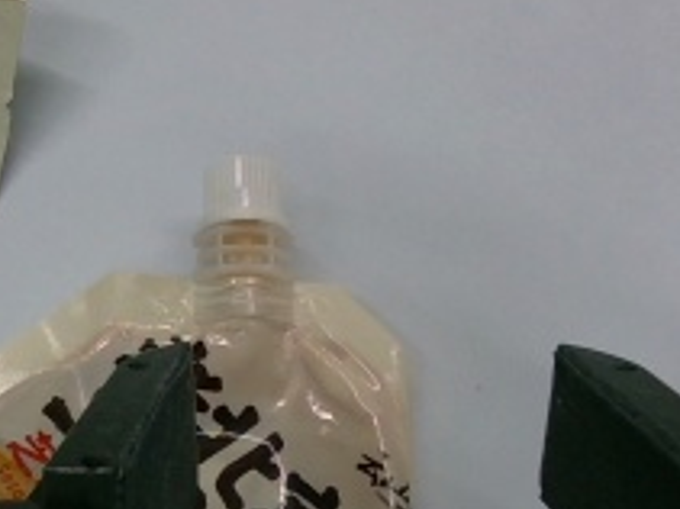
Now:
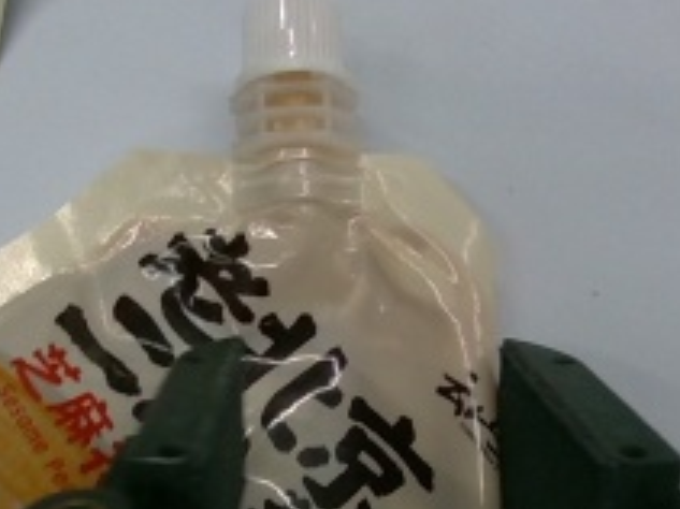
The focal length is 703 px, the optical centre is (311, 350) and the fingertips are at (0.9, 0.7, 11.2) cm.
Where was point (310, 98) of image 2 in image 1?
[258, 239]
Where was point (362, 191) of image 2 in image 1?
[296, 311]
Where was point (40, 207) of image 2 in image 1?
[31, 315]
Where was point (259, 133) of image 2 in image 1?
[217, 264]
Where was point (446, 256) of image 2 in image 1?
[363, 365]
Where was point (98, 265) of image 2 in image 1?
[79, 363]
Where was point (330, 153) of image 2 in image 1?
[271, 281]
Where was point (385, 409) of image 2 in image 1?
[315, 481]
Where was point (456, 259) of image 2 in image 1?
[375, 369]
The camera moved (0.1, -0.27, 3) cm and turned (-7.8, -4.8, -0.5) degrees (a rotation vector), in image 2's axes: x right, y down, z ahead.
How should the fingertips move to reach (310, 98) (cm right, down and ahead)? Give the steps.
In image 1: (258, 239)
Lens distortion: small
Corrected for the turn = (258, 239) rotated by (7.8, 4.8, 0.5) degrees = (318, 138)
Parallax in y = 138 - 98 = 40 px
Pixels from centre = 138 - 350 = -212 px
Depth = (focal length * move down - pixels from centre * move ahead) / parallax = (703 * (-0.27) - (-212) * 3) / 40 = (-189.81 - (-636)) / 40 = 446.19 / 40 = 11.2 cm
Right of the camera = (x - centre x) * depth / focal length = (310 - 311) * 11.2 / 703 = 0.0 cm
Down from the camera = (y - centre y) * depth / focal length = (98 - 350) * 11.2 / 703 = -4.0 cm
From the fingertips = (right, down, depth) - fingertips = (0.0, -4.0, 11.2) - (0.9, 0.7, 11.2) = (-0.9, -4.7, 0.0) cm
Between the fingers? no
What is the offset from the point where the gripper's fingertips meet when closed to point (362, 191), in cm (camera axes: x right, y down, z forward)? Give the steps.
In image 1: (296, 311)
Lens distortion: small
Corrected for the turn = (296, 311) rotated by (7.8, 4.8, 0.5) degrees = (356, 214)
Parallax in y = 214 - 191 = 23 px
Pixels from centre = 214 - 350 = -136 px
Depth = (focal length * move down - pixels from centre * move ahead) / parallax = (703 * (-0.27) - (-136) * 3) / 23 = (-189.81 - (-408)) / 23 = 218.19 / 23 = 9.5 cm
Right of the camera = (x - centre x) * depth / focal length = (362 - 311) * 9.5 / 703 = 0.7 cm
Down from the camera = (y - centre y) * depth / focal length = (191 - 350) * 9.5 / 703 = -2.1 cm
From the fingertips = (right, down, depth) - fingertips = (0.7, -2.1, 9.5) - (0.9, 0.7, 11.2) = (-0.2, -2.8, -1.7) cm
Between the fingers? no
